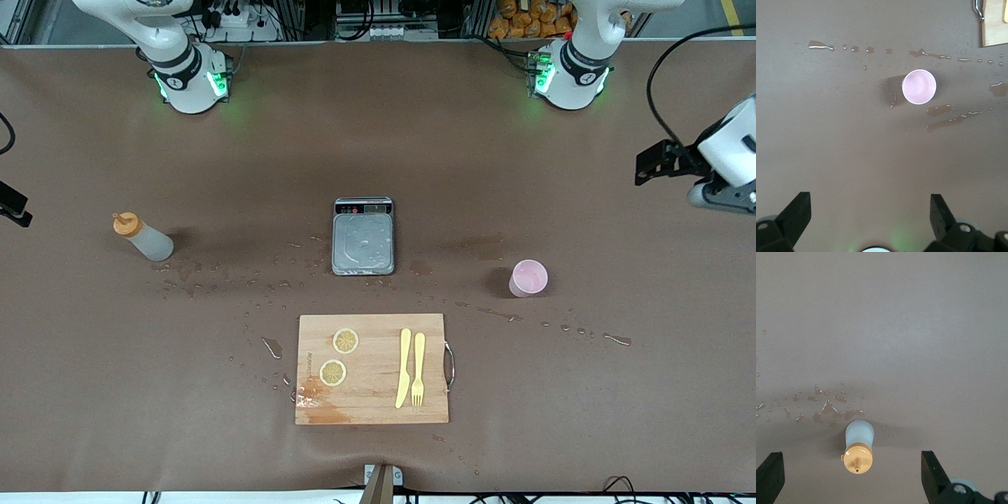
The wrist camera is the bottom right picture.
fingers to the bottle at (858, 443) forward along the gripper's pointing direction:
26.6 centimetres
